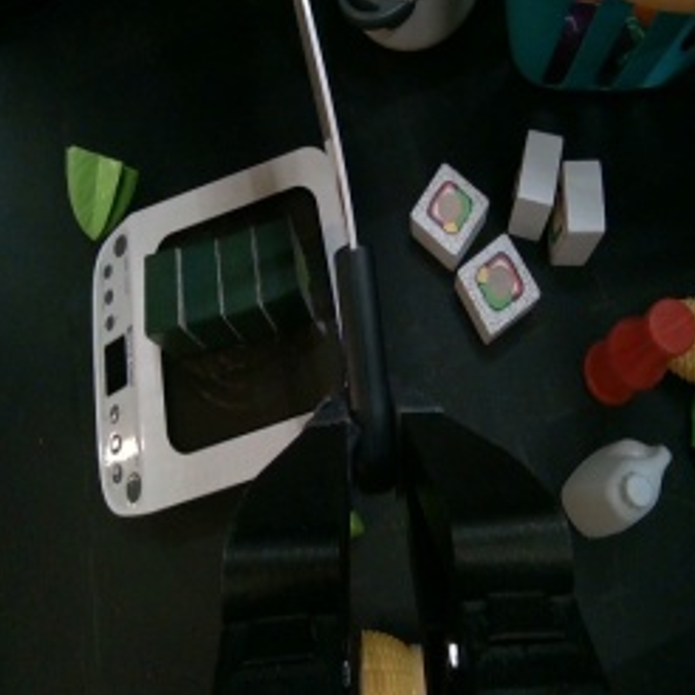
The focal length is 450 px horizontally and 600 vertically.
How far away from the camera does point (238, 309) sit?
235 mm

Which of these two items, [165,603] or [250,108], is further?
[250,108]

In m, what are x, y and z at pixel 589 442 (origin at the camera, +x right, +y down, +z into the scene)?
(0.140, 0.041, 0.256)

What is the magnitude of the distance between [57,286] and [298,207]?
0.193m

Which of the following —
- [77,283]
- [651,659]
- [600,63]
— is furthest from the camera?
[77,283]

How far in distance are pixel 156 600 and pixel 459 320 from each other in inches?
8.82

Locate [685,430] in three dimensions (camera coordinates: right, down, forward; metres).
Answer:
(0.193, 0.036, 0.250)

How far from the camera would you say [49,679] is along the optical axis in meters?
0.264

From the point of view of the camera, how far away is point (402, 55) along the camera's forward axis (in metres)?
0.329

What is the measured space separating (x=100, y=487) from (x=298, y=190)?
0.634 ft

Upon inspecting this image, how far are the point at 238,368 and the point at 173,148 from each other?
163 mm

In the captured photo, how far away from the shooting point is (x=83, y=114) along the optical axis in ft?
1.206

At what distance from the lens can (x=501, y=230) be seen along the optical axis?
28.6 cm

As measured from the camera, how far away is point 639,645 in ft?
0.752

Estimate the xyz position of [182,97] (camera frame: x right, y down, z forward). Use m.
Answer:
(-0.133, -0.151, 0.355)

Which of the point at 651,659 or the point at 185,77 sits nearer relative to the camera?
the point at 651,659

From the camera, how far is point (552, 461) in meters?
0.256

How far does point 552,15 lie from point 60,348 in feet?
1.164

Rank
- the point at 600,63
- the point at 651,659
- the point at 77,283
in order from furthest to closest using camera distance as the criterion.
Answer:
the point at 77,283 > the point at 600,63 > the point at 651,659

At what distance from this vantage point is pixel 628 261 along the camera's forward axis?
0.274 metres

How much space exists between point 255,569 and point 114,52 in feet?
1.384

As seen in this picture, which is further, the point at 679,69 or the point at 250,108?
the point at 250,108

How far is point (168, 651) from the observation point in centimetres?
25.8
